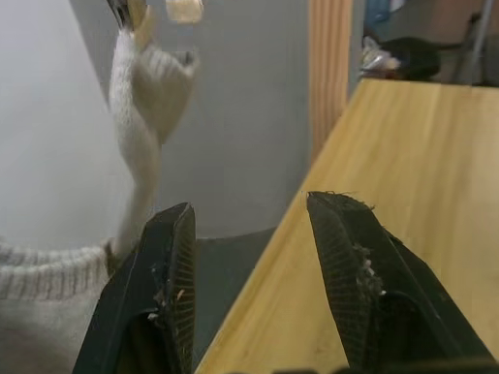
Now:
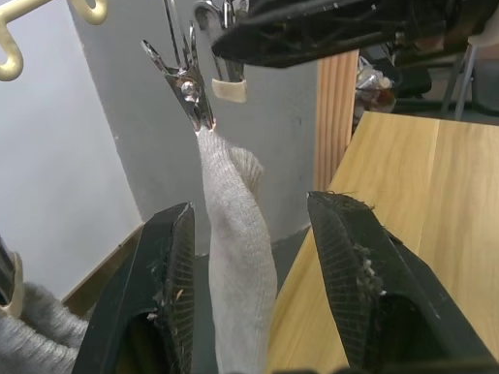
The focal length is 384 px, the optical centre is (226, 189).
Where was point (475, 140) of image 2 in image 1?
[476, 103]
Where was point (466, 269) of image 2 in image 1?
[460, 229]
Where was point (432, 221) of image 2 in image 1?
[426, 183]
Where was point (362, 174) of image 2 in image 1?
[356, 139]
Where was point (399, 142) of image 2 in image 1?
[396, 108]
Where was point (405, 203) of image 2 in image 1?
[399, 166]
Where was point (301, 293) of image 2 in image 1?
[285, 255]
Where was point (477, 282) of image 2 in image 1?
[470, 242]
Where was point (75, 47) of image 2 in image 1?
[71, 27]
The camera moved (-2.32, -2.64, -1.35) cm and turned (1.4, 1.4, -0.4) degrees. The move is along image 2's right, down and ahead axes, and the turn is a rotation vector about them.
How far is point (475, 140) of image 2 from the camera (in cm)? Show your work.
Match in image 1: (476, 103)
Lens distortion: small
Corrected for the turn = (476, 103) rotated by (-1.4, -1.4, 0.4) degrees = (462, 116)
Disparity in y = 116 − 140 = -24 px
Pixels from centre = 116 − 189 = -73 px
Depth = (focal length × move down − pixels from centre × move ahead) / disparity = (384 × (-2.64) − (-73) × (-1.35)) / (-24) = (-1013.76 − 98.55) / (-24) = -1112.31 / (-24) = 46.3 cm
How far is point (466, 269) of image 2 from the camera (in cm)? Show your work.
Match in image 1: (460, 229)
Lens distortion: small
Corrected for the turn = (460, 229) rotated by (-1.4, -1.4, 0.4) degrees = (448, 239)
Disparity in y = 239 − 269 = -30 px
Pixels from centre = 239 − 189 = 50 px
Depth = (focal length × move down − pixels from centre × move ahead) / disparity = (384 × (-2.64) − 50 × (-1.35)) / (-30) = (-1013.76 − (-67.5)) / (-30) = -946.26 / (-30) = 31.5 cm
